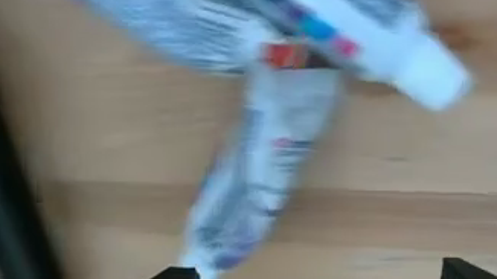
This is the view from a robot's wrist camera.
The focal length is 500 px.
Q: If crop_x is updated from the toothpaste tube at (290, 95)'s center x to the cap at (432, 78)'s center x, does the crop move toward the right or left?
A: Right.
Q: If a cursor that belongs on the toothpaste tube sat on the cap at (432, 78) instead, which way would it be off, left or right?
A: Right.
